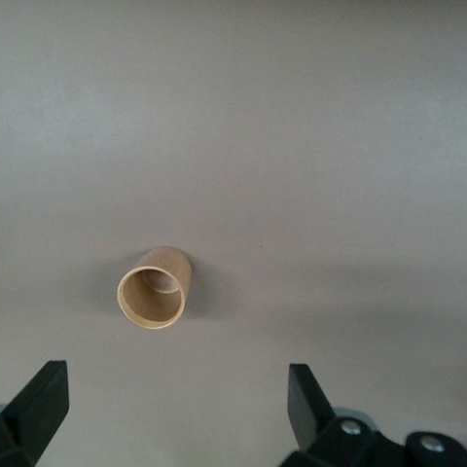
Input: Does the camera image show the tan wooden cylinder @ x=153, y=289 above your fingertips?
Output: Yes.
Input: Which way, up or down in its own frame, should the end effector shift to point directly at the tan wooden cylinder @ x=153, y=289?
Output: Down.
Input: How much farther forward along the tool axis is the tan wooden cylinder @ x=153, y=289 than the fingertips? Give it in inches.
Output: 15.7 inches.
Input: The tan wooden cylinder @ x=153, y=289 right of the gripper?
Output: no
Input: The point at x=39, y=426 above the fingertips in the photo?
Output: No.
